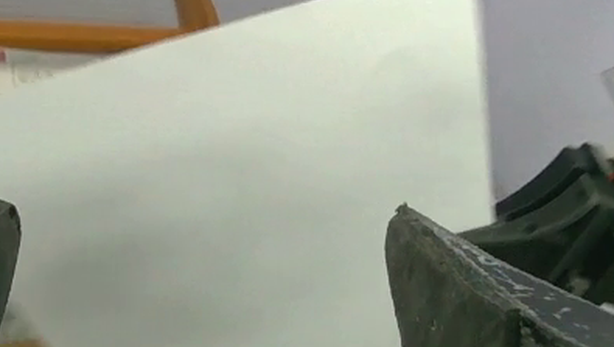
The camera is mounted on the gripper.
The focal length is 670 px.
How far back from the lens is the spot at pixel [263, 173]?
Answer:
Depth: 13.9in.
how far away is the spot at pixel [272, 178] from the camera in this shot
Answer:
It's roughly 14.1in from the lens.
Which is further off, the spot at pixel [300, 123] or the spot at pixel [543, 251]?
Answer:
My answer is the spot at pixel [543, 251].
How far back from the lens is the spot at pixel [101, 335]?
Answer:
About 16.2in.
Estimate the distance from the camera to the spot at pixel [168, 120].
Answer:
12.7in or so.
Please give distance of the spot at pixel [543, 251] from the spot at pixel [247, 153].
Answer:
Estimated: 6.9in.
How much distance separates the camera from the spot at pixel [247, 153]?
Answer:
Depth: 13.5in.
